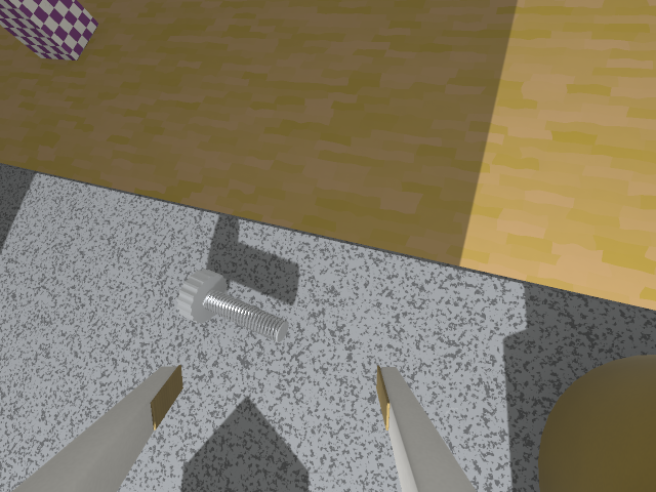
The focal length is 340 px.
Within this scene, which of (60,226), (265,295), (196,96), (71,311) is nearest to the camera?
(265,295)

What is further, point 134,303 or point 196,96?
point 196,96

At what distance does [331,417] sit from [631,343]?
11.6 cm

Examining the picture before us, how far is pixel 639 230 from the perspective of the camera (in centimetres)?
67.5

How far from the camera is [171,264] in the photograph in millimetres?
184

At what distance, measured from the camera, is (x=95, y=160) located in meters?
1.111

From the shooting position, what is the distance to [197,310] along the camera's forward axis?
0.152m

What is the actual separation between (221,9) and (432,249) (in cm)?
112.5

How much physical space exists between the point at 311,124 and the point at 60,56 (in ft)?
3.666

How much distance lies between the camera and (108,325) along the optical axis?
18.1cm

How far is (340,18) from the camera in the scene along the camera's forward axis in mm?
1052

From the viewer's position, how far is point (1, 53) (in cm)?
146.3

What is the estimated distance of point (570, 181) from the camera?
0.736 m

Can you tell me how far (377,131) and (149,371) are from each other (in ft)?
2.745

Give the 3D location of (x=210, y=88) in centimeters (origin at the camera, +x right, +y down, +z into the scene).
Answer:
(-37.4, -50.1, 109.1)

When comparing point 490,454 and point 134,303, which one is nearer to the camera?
point 490,454

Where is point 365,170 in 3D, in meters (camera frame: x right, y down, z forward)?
(0.094, -0.190, 0.863)
